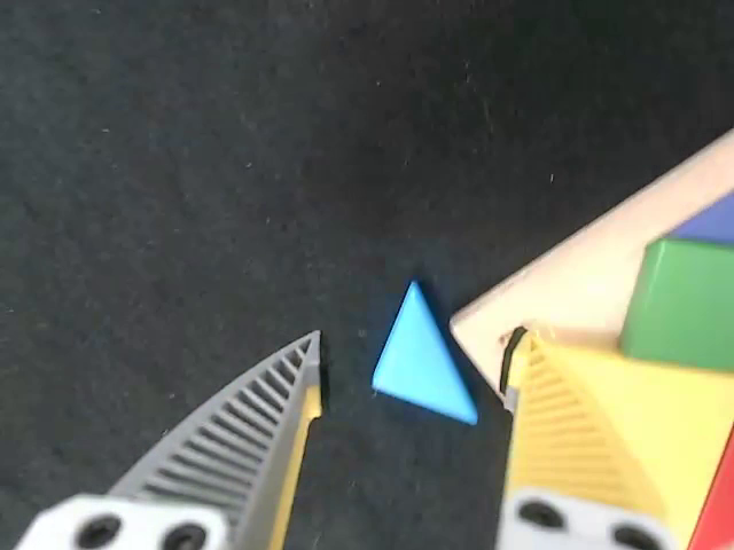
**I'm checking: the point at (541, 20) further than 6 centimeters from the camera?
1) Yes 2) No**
1) Yes

